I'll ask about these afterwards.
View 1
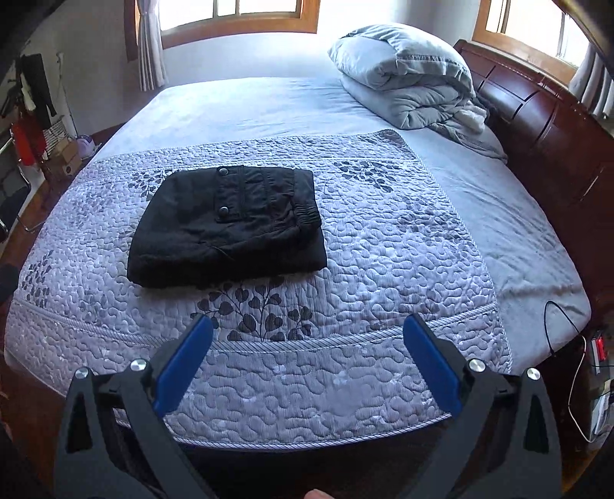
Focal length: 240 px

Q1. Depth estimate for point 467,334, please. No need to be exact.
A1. 33 cm from the camera.

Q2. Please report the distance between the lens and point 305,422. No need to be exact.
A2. It's about 25 cm away.

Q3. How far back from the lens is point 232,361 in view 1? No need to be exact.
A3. Approximately 30 cm.

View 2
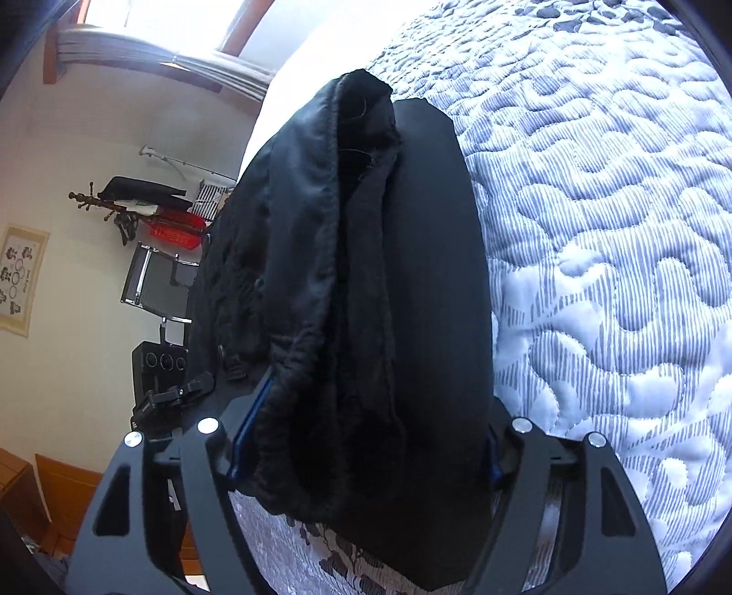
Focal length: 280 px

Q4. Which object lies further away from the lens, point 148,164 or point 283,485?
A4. Point 148,164 lies farther out.

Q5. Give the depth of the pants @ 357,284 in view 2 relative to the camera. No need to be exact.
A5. That's 7 cm.

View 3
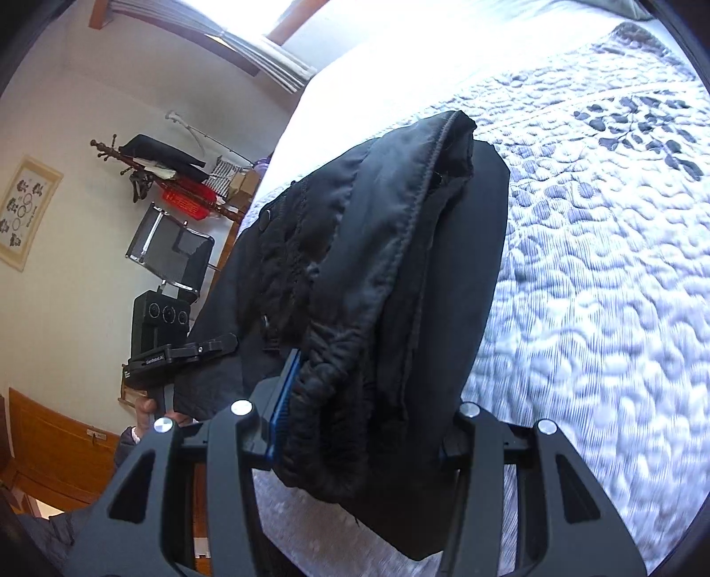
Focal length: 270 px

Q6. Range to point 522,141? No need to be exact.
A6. That's 24 cm.

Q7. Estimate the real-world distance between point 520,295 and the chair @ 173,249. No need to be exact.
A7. Estimated: 195 cm.

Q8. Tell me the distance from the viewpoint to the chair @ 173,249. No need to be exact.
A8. Around 154 cm.

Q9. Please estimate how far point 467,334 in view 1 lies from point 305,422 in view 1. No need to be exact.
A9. Roughly 31 cm in a straight line.

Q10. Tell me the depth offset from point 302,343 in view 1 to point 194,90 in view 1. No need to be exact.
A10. About 70 cm further away.

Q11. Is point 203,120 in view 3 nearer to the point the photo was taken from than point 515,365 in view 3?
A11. no

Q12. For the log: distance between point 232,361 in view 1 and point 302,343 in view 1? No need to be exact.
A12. It comes to 11 cm.

